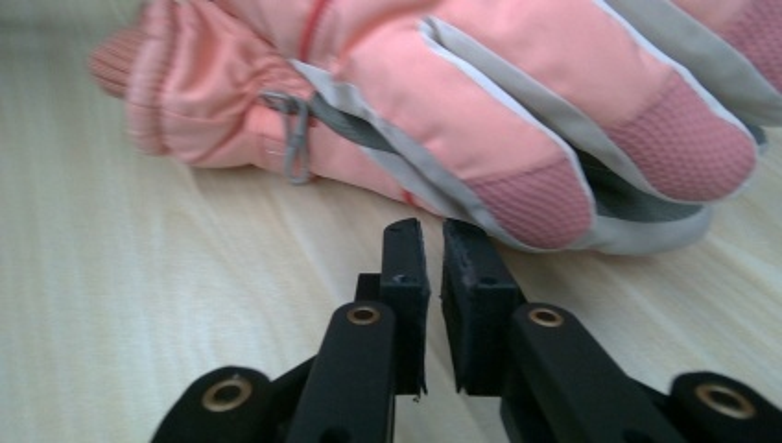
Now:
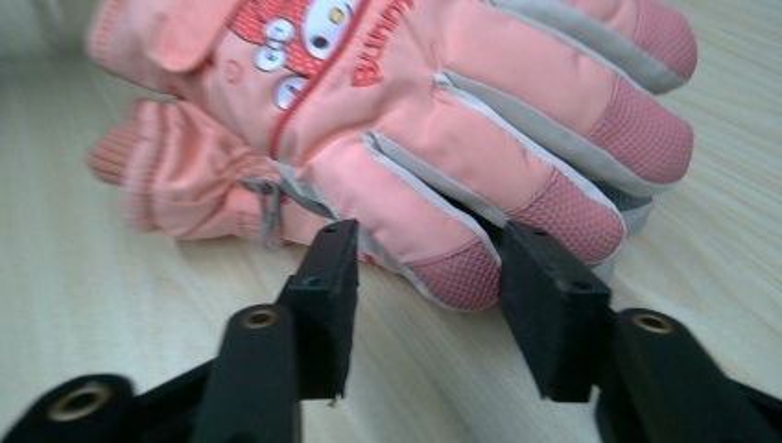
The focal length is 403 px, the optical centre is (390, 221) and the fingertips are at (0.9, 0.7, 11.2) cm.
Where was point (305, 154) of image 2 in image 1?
[346, 43]
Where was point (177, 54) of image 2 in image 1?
out of view
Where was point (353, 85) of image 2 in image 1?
out of view
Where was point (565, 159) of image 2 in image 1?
[684, 64]
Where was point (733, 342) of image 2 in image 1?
out of view
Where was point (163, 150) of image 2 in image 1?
[173, 53]
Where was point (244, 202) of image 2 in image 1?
[266, 123]
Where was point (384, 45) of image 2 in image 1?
out of view
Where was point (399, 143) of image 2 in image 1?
[467, 31]
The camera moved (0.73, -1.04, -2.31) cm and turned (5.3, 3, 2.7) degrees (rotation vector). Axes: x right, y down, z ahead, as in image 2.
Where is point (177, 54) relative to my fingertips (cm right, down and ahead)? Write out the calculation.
In image 1: out of view, so can't triangulate
Estimated depth ≈ 15.4 cm
Right of the camera = (x - centre x) * depth / focal length = (177 - 390) * 15.4 / 403 = -8.1 cm
Down from the camera = (y - centre y) * depth / focal length = (54 - 221) * 15.4 / 403 = -6.4 cm
Offset = (right, down, depth) - fingertips = (-8.1, -6.4, 15.4) - (0.9, 0.7, 11.2) = (-9.0, -7.1, 4.2) cm
Is that point where the fingertips would close? no
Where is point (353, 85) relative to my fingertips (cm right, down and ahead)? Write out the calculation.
In image 1: out of view, so can't triangulate
Estimated depth ≈ 12.5 cm
Right of the camera = (x - centre x) * depth / focal length = (353 - 390) * 12.5 / 403 = -1.1 cm
Down from the camera = (y - centre y) * depth / focal length = (85 - 221) * 12.5 / 403 = -4.2 cm
Offset = (right, down, depth) - fingertips = (-1.1, -4.2, 12.5) - (0.9, 0.7, 11.2) = (-2.0, -4.9, 1.3) cm
Is that point where the fingertips would close? no
